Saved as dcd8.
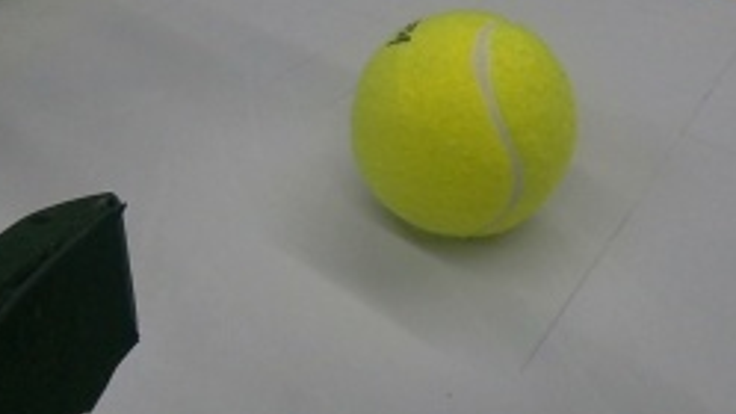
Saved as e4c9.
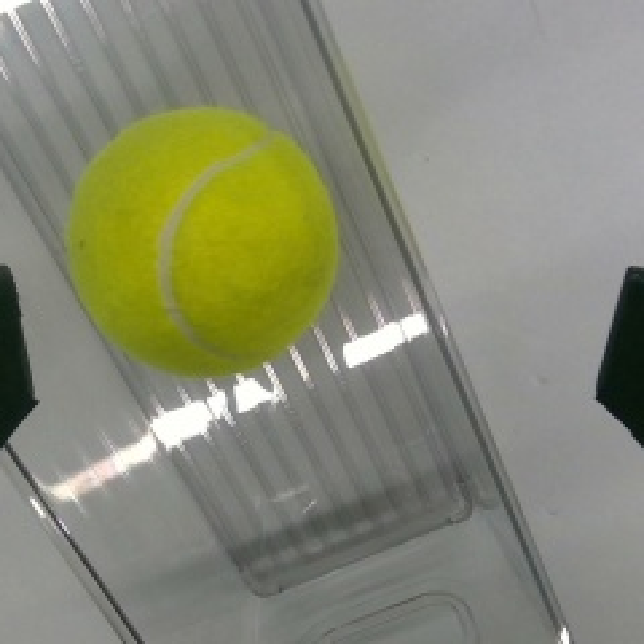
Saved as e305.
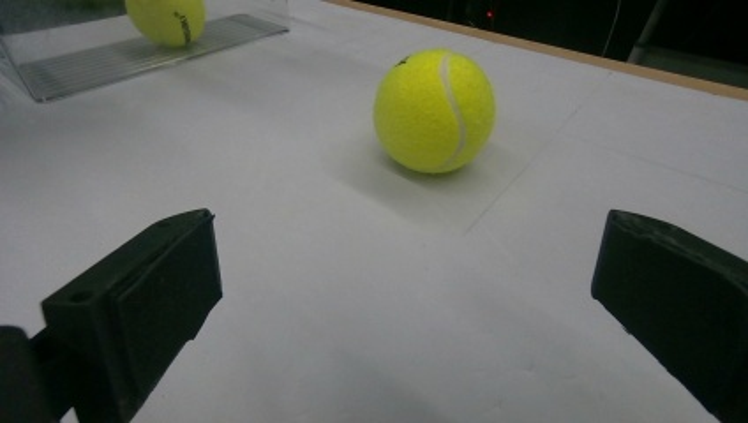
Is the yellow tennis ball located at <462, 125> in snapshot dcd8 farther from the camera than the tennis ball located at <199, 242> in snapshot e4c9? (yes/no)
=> yes
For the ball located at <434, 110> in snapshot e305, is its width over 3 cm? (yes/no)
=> yes
